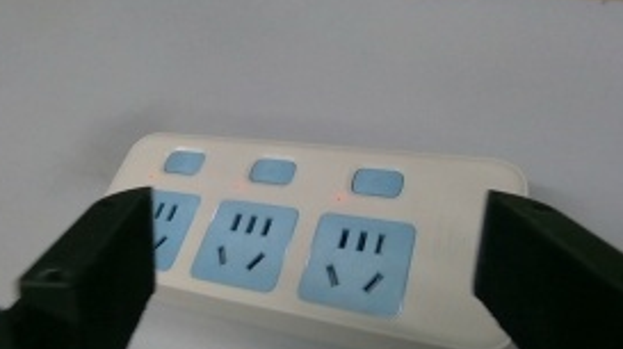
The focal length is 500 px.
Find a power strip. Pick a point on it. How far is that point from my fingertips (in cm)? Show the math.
Where the fingertips would meet: at (305, 211), depth ≈ 11.2 cm
Power strip: at (316, 238), depth ≈ 17.4 cm
Forward = object depth − fingertip depth = 17.4 − 11.2 = 6.2 cm
Right of the fingertips ≈ 0.9 cm
Down from the fingertips ≈ 1.3 cm
Total distance = √(forward² + right² + down²) = √(6.2² + 0.9² + 1.3²) = 6.4 cm
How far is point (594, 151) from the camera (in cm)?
19.4
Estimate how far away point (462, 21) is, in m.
0.252
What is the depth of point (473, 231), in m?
0.159
